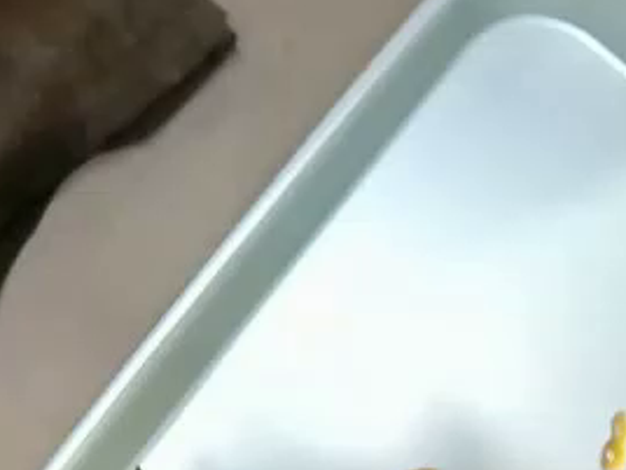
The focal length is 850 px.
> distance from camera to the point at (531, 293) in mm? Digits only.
257
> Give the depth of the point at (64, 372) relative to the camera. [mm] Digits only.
244
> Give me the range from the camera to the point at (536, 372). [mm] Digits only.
253
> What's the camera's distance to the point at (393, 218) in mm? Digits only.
257
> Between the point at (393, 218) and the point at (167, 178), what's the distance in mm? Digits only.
69
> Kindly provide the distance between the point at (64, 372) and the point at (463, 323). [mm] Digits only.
120
